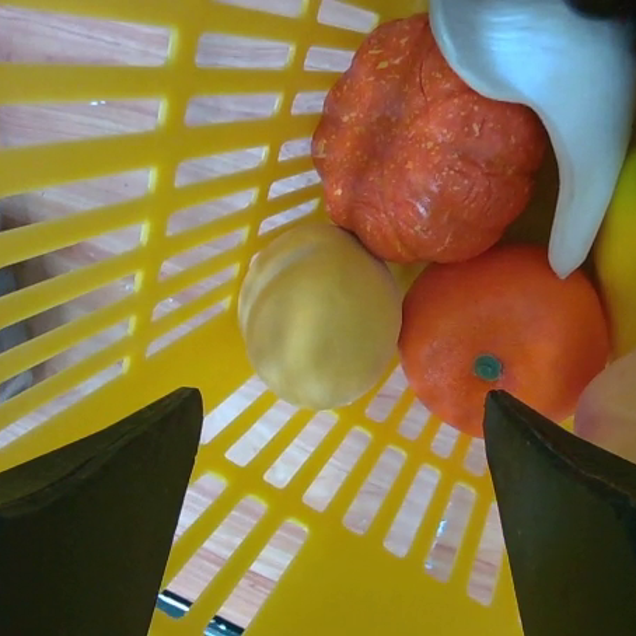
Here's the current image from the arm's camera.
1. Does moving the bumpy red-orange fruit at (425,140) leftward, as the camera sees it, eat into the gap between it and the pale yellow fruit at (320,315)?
yes
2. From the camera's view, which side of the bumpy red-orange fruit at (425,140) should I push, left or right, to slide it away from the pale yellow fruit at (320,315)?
left
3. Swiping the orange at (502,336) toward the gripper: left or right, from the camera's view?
left
